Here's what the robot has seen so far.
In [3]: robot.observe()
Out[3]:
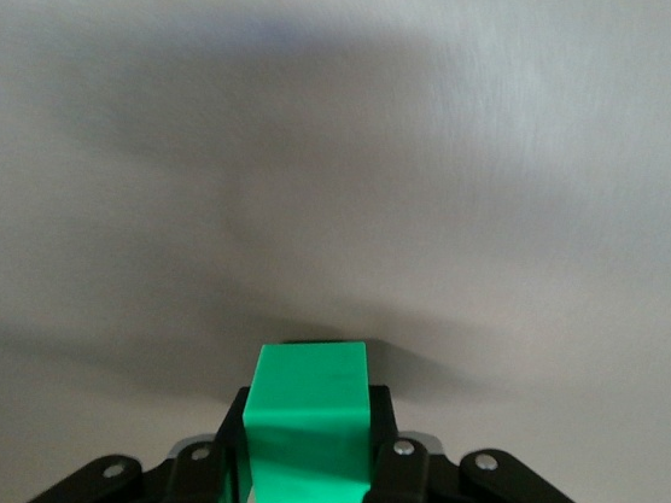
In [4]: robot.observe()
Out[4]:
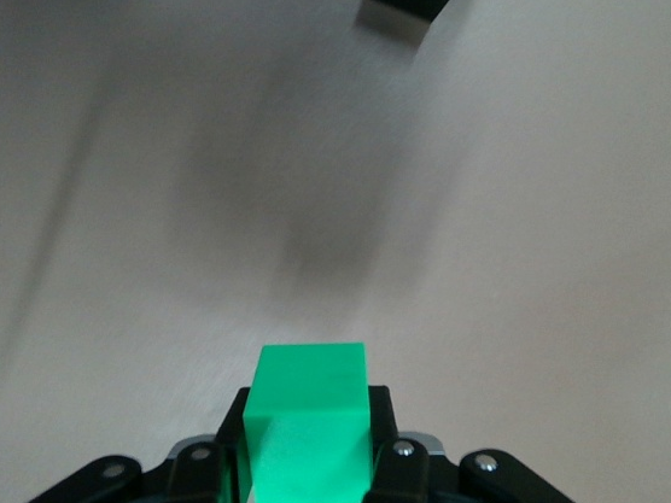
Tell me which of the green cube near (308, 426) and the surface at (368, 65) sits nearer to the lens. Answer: The green cube near (308, 426) is the nearer one.
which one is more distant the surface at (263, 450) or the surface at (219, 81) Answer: I'd go with the surface at (219, 81).
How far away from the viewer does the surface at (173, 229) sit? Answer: Looks like 232 millimeters.
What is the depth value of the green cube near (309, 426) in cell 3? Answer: It's 127 millimeters away.
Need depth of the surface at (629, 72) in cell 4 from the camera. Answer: I'd estimate 250 millimeters.
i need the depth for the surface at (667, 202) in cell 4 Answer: The surface at (667, 202) in cell 4 sits about 258 millimeters away.
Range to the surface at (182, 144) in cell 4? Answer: I'd say 230 millimeters.
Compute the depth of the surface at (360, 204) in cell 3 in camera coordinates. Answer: About 142 millimeters from the camera.
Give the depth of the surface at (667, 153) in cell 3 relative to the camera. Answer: About 132 millimeters.
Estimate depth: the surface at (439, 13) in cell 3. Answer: Maybe 122 millimeters.
